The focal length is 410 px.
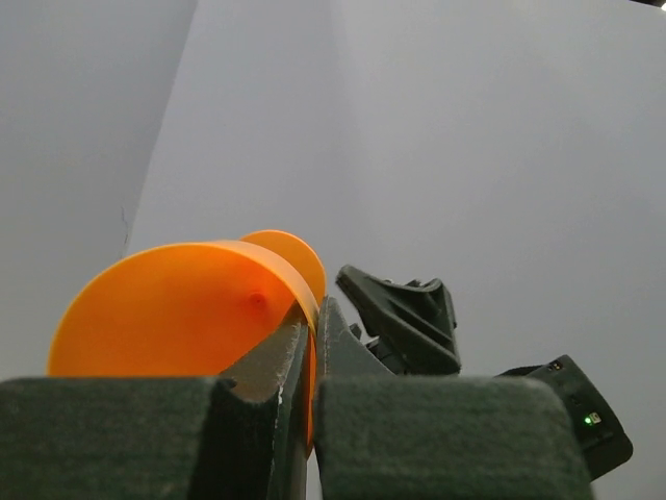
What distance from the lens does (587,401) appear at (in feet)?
0.83

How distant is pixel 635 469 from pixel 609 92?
491 mm

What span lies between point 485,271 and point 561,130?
0.20 meters

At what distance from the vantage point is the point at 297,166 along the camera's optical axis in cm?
63.5

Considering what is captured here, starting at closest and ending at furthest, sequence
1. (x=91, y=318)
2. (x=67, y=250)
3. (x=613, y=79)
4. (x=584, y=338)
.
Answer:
(x=91, y=318) → (x=613, y=79) → (x=584, y=338) → (x=67, y=250)

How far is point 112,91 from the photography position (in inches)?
23.94

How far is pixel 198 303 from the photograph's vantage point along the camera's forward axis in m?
0.15

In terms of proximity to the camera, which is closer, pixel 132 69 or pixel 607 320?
pixel 607 320

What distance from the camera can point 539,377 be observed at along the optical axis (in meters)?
0.28

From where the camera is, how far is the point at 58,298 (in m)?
0.68

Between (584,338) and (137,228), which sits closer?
(584,338)

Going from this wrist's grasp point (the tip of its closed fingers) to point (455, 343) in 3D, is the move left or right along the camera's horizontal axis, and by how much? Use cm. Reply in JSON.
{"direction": "right", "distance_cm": 7.5}

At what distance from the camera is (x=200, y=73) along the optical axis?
671 mm

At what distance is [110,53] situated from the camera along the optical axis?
1.907 ft

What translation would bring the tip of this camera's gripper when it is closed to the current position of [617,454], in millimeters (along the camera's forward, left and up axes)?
(106, -184, -107)

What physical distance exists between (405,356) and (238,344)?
3.53 inches

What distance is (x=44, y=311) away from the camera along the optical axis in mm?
665

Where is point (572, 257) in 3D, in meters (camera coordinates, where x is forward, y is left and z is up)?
(0.531, -0.310, -0.004)

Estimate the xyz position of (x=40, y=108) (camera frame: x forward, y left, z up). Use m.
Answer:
(0.524, 0.385, 0.190)

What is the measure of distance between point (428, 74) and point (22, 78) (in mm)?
514

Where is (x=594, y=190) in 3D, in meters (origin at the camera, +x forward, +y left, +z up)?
(0.514, -0.329, 0.083)

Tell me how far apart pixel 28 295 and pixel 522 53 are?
794 millimetres

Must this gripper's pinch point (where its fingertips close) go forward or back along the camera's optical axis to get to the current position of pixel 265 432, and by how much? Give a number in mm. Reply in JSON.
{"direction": "back", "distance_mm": 98}

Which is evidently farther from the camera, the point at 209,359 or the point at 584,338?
the point at 584,338

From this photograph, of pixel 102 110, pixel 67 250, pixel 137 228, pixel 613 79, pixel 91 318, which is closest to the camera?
pixel 91 318

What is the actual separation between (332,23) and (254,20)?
0.13 m

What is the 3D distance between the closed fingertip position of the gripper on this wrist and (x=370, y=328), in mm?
78
